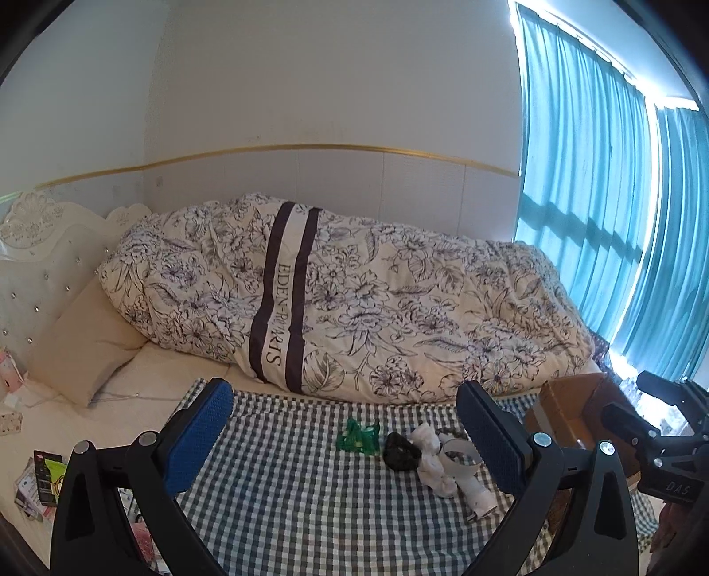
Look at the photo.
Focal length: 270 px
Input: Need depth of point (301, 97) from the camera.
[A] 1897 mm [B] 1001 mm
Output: B
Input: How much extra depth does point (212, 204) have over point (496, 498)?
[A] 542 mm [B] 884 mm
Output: A
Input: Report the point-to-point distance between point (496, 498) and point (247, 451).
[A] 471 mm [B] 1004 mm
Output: A
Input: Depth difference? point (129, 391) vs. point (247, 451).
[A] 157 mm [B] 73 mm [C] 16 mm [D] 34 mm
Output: B
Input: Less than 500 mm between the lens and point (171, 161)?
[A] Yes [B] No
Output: B
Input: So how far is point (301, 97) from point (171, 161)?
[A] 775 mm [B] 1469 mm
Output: A
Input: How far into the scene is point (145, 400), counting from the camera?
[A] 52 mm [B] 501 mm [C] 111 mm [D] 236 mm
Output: B
